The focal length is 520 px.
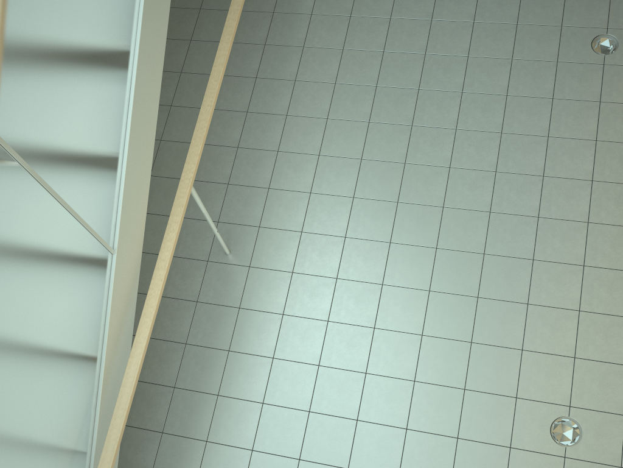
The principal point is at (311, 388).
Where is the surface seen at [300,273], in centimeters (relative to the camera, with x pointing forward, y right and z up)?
(368, -8, 82)

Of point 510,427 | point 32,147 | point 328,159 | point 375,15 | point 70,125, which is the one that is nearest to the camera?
point 32,147

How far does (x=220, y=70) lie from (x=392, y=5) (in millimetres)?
1938

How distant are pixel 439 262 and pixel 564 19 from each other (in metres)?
2.19

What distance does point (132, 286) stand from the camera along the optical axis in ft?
9.12

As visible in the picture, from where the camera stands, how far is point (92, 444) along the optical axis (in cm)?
269

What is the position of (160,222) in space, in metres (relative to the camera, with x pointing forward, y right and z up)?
(3.93, -1.14, 1.26)

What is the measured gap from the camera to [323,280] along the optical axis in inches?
144

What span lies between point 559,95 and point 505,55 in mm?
530

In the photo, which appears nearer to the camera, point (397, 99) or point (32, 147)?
point (32, 147)

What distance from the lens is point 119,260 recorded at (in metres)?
2.62

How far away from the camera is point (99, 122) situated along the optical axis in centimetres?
232

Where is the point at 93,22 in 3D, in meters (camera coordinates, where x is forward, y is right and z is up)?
(2.18, -0.92, 1.54)

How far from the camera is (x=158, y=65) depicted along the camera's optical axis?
2.67 meters

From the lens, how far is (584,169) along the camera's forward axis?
3.60 meters

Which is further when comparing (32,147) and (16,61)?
(32,147)

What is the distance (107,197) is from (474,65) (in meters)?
3.04

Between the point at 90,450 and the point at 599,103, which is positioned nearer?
the point at 90,450

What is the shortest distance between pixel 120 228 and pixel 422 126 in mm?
2467

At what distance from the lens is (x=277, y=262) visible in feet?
12.2

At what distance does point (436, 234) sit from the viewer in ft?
11.9

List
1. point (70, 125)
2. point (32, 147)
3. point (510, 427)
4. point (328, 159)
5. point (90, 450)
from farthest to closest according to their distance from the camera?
point (328, 159), point (510, 427), point (90, 450), point (70, 125), point (32, 147)

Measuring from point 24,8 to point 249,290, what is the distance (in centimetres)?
206
